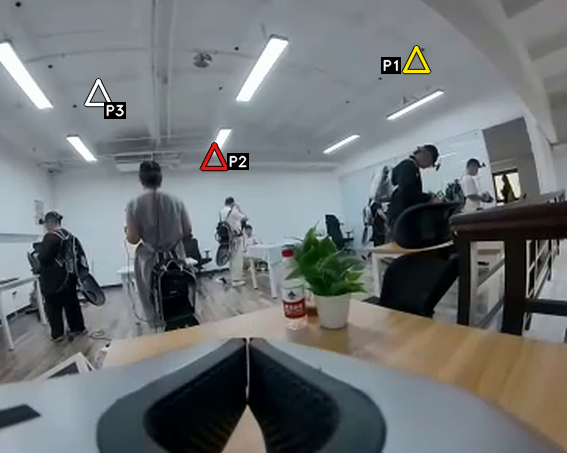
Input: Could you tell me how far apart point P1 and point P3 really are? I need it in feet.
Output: Approximately 18.1 feet.
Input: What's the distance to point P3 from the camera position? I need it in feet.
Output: Approximately 8.7 feet.
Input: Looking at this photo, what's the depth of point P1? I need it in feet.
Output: Approximately 12.0 feet.
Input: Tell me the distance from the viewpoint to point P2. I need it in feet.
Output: Approximately 18.4 feet.
